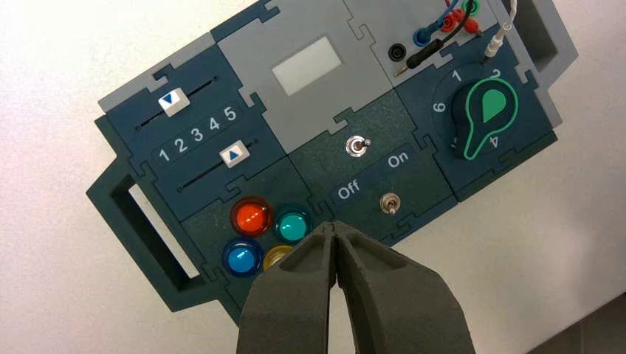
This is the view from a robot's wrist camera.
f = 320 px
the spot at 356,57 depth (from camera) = 25 cm.
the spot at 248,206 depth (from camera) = 24 cm.
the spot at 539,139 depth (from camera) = 26 cm.
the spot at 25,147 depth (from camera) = 32 cm.
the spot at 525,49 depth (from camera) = 26 cm.
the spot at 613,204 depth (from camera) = 37 cm.
